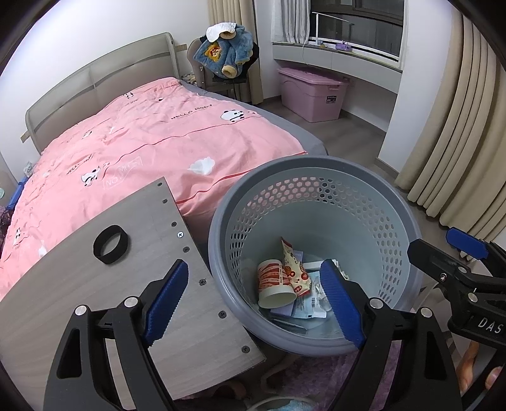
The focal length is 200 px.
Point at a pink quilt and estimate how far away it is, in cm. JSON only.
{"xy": [158, 130], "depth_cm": 55.2}
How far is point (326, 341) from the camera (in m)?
0.13
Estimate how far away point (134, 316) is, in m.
0.06
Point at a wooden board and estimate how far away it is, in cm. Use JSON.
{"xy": [197, 354], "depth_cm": 14.9}
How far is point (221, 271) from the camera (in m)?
0.18
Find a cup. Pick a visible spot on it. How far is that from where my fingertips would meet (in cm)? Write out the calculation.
Where the fingertips would meet: pixel (253, 266), depth ≈ 13.1 cm
Cup: pixel (276, 293), depth ≈ 31.5 cm
Forward = object depth - fingertip depth = 31.5 - 13.1 = 18.4 cm
Right of the fingertips ≈ 4.0 cm
Down from the fingertips ≈ 9.8 cm
Distance = √(forward² + right² + down²) = √(18.4² + 4.0² + 9.8²) = 21.2 cm
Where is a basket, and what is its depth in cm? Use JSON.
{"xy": [336, 210], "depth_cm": 32.6}
